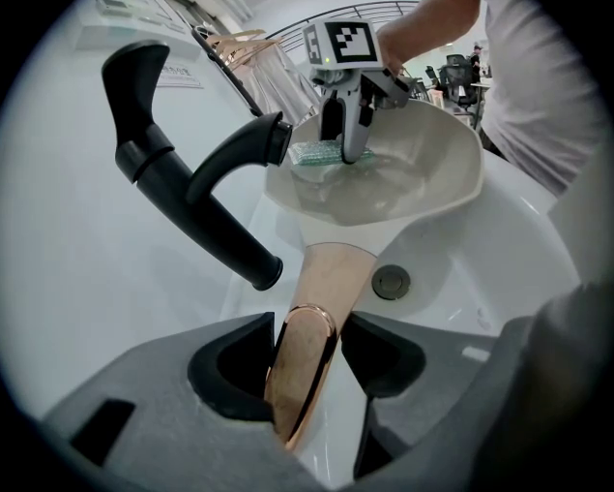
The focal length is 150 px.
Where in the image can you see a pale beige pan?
(413,181)

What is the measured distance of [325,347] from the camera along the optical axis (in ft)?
0.240

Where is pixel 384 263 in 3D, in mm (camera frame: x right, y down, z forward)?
(132, 31, 232)

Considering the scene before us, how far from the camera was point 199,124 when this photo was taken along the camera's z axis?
0.748 ft

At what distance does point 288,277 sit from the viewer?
0.562 feet

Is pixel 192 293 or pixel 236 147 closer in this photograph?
pixel 236 147

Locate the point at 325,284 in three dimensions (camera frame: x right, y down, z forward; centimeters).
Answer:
(1.1, 2.2, 8.3)

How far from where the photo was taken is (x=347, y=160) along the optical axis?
0.179 metres

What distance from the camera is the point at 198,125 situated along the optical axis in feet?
0.740

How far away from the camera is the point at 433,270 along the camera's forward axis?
0.602ft

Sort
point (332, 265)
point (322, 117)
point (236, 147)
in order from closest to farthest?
1. point (236, 147)
2. point (332, 265)
3. point (322, 117)

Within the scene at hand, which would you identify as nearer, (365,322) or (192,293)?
(365,322)

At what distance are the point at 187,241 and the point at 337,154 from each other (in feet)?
0.798

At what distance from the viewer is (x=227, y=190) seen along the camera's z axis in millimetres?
271

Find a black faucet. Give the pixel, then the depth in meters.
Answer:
(190, 181), 0.078 meters

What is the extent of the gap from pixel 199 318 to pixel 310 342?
180mm

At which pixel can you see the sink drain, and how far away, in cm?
(391, 283), 21.0 cm

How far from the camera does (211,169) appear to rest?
0.072m

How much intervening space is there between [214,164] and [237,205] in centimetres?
23.4

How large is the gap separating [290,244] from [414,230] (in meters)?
0.221

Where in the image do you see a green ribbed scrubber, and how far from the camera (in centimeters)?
(314, 155), 17.2 centimeters
